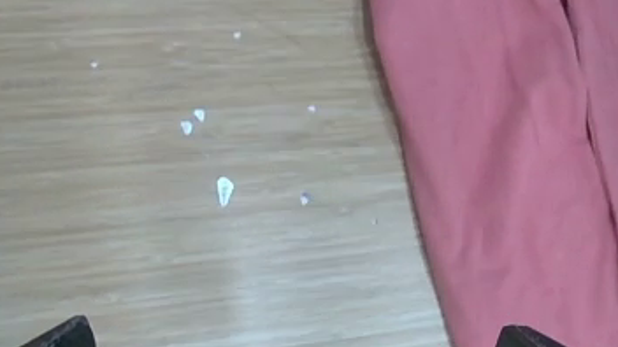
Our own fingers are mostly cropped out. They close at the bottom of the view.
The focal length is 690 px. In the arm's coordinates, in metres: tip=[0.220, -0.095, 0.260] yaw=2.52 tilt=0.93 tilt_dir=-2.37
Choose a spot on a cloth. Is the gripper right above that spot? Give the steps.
Cloth: at (546, 48)
Going straight down, the gripper lands at: (201, 296)
Offset right in the picture ≈ 0.214 m
Offset up in the picture ≈ 0.155 m
Picture right, in the arm's axes = (cos(yaw), sin(yaw)) = (cos(2.52), sin(2.52)) = (-0.813, 0.582)
Picture up, in the arm's axes = (-sin(yaw), cos(yaw)) = (-0.582, -0.813)
Move = offset right * picture right + offset up * picture up = 0.214 * (-0.813, 0.582) + 0.155 * (-0.582, -0.813) = (-0.264, -0.001) m
New position = tip + move = (0.220, -0.095) + (-0.264, -0.001) = (-0.044, -0.096) m
Length of the move = sqrt((-0.264)^2 + (-0.001)^2) = 0.264 m
Lined up (within 0.02 m)? 0.264 >= 0.02, so no
